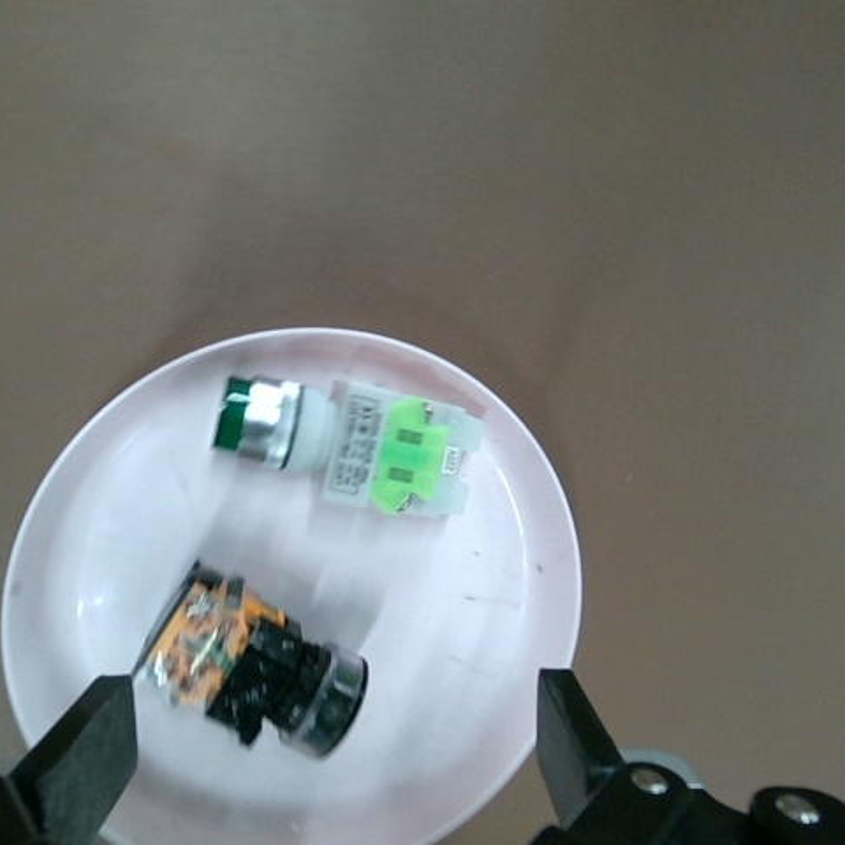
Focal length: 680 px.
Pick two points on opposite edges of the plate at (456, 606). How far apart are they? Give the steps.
Real size ~ 18.4 cm
Edge pixels: (6, 586), (580, 586)
Size in the image = 580 - 6 = 574 px
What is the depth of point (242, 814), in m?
0.235
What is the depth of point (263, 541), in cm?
23.0
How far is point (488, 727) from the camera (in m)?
0.249
